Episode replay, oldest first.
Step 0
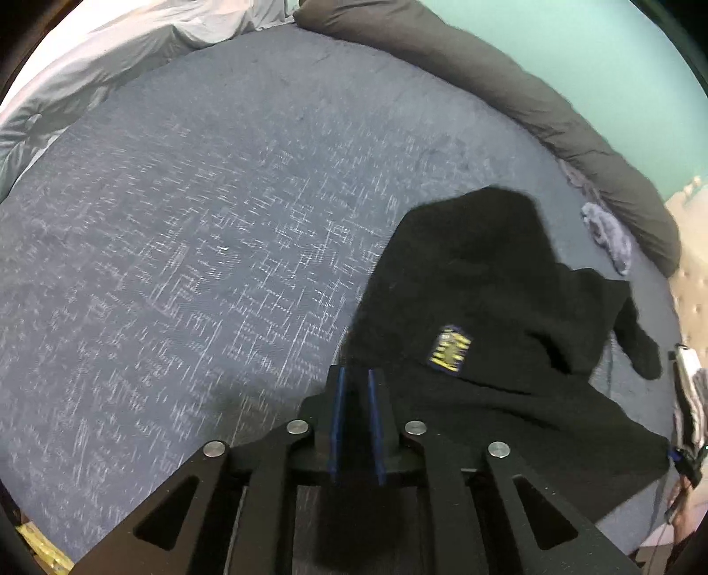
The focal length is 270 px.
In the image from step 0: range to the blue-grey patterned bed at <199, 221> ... 0.190 m
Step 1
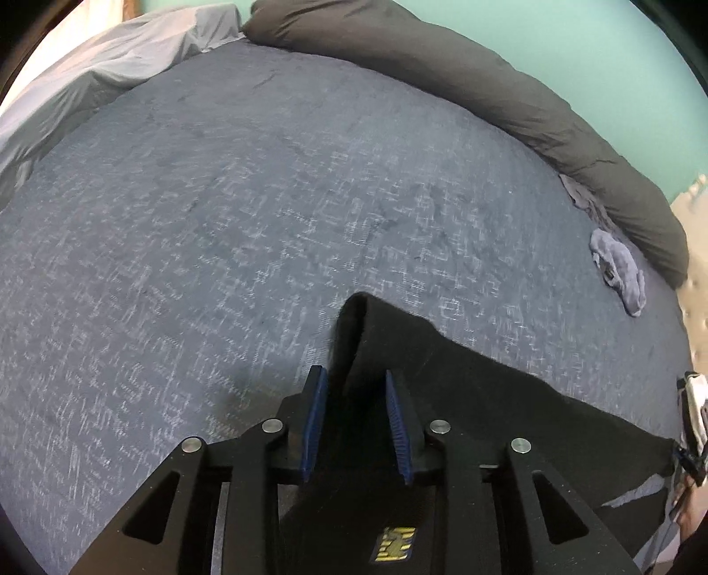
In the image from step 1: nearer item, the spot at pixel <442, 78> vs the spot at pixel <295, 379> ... the spot at pixel <295, 379>
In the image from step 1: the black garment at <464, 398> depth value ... 0.173 m
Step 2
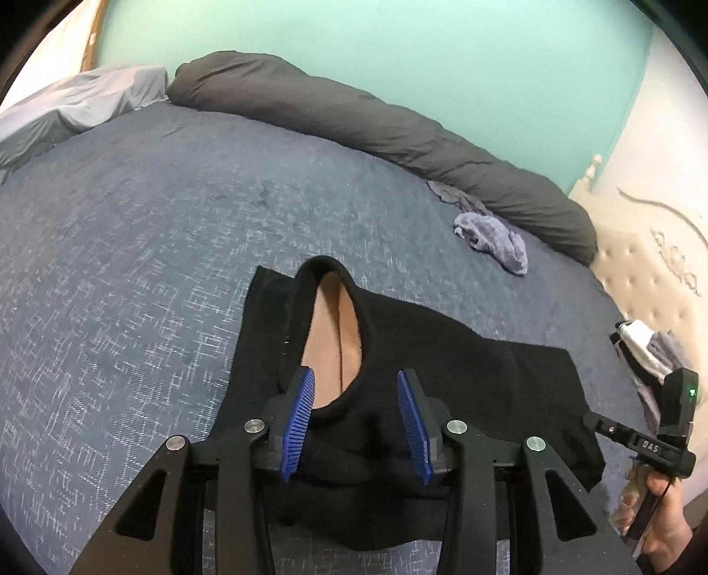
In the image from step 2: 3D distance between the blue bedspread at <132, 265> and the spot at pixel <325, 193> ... 0.333 m
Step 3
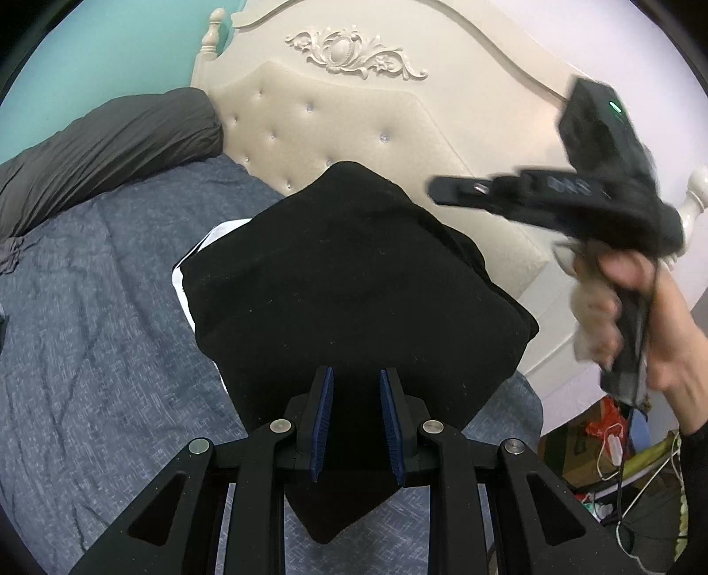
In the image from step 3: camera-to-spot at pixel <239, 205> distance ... 0.576 m
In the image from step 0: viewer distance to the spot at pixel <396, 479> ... 0.064 m
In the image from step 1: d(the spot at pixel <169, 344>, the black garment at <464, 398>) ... 0.209 m
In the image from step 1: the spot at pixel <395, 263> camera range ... 0.238 m
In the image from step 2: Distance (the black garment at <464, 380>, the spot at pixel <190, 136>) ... 0.702 m
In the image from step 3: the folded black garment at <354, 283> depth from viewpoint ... 0.157 m
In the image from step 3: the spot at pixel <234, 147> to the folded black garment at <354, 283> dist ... 0.788 m
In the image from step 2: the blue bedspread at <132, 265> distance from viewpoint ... 0.201 m
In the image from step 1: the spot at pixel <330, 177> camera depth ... 0.272 m
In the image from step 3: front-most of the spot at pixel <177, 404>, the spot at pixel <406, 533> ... the spot at pixel <406, 533>
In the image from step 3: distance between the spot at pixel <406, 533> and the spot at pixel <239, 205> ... 0.693 m
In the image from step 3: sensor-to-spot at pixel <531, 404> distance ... 0.427 m
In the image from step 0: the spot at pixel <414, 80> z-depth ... 0.507 m
